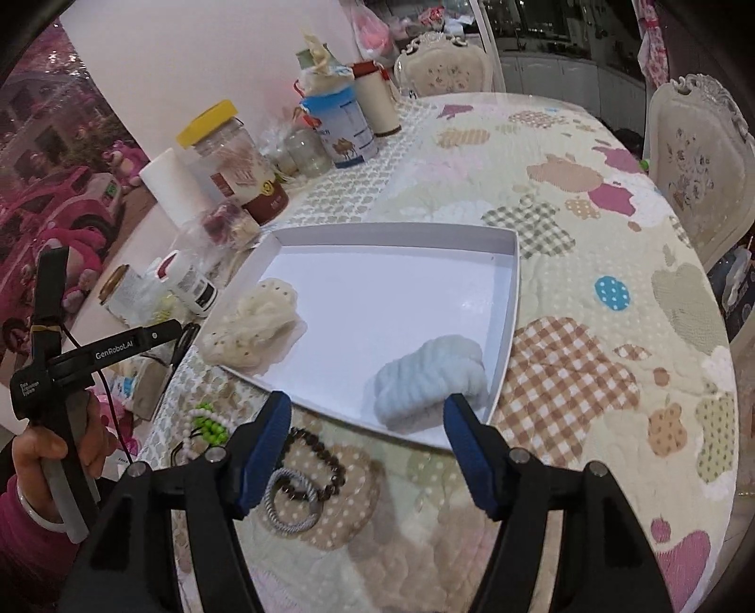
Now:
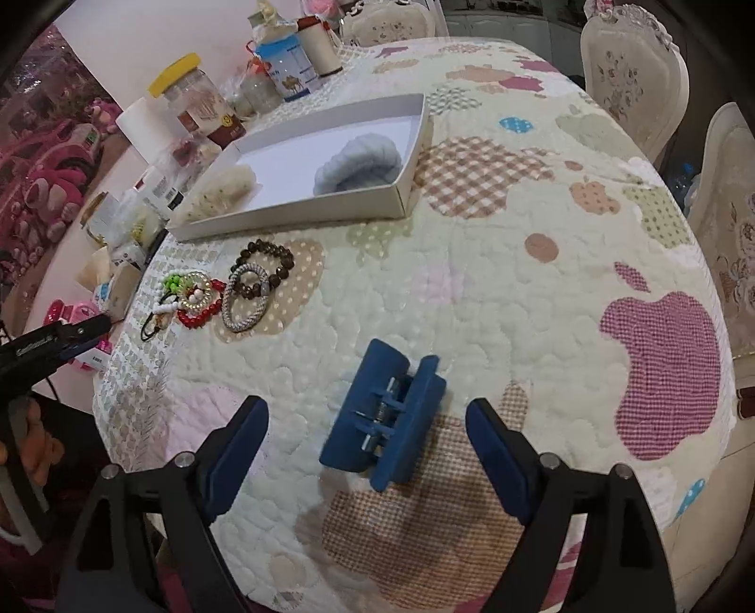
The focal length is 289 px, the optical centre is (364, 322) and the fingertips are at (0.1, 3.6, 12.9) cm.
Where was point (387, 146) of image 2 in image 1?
[474, 374]
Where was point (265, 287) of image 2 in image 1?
[312, 501]
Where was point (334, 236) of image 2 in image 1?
[393, 458]
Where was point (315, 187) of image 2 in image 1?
[379, 412]
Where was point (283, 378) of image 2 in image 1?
[331, 592]
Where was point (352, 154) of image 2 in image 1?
[428, 388]
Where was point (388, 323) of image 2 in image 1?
[434, 581]
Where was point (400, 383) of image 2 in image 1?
out of view
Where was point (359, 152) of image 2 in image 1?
[438, 385]
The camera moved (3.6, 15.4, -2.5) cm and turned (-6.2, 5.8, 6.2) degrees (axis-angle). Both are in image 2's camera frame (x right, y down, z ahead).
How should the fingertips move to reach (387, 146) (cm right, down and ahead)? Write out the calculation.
In image 1: (474, 374)
Lens distortion: too large to triangulate
Depth ≈ 20.9 cm
Right of the camera ≈ 2.0 cm
Down from the camera ≈ -14.7 cm
Offset = (right, down, depth) - fingertips = (2.0, -14.7, 20.9) - (0.1, 3.6, 12.9) = (1.9, -18.3, 8.0) cm
Between the fingers? no
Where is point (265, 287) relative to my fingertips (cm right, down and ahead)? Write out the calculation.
In image 1: (312, 501)
Lens distortion: too large to triangulate
Depth ≈ 22.4 cm
Right of the camera ≈ -8.0 cm
Down from the camera ≈ -2.8 cm
Offset = (right, down, depth) - fingertips = (-8.0, -2.8, 22.4) - (0.1, 3.6, 12.9) = (-8.1, -6.4, 9.5) cm
Between the fingers? no
